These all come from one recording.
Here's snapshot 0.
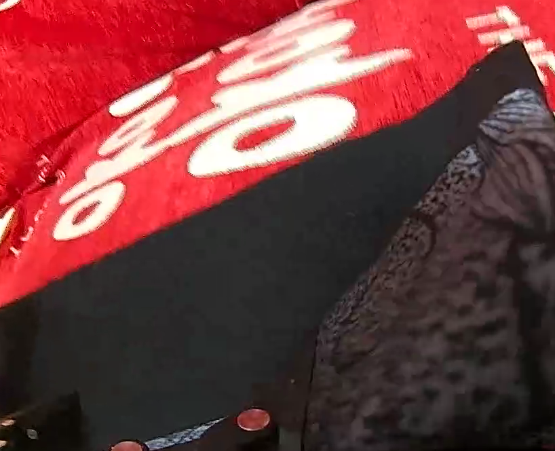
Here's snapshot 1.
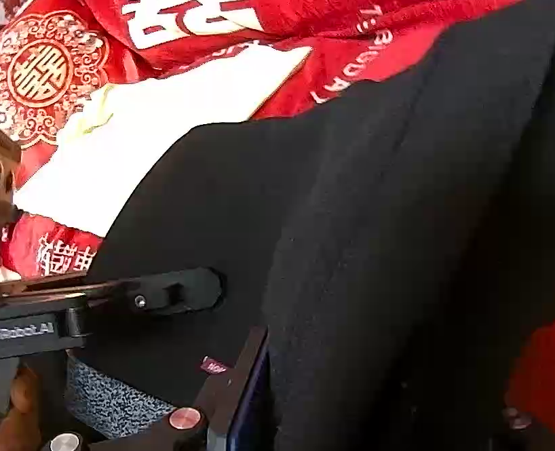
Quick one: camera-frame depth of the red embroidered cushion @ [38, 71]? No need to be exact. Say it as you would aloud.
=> seventy-one centimetres
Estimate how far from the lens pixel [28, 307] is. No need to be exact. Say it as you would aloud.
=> thirteen centimetres
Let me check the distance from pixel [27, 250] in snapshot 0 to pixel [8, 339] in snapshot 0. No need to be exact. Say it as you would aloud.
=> nineteen centimetres
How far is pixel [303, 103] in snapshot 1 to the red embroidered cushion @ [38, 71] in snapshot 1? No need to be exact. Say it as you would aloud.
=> sixty centimetres
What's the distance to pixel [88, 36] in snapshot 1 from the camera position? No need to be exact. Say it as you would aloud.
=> seventy-six centimetres
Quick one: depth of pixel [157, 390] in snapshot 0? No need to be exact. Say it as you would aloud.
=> sixteen centimetres
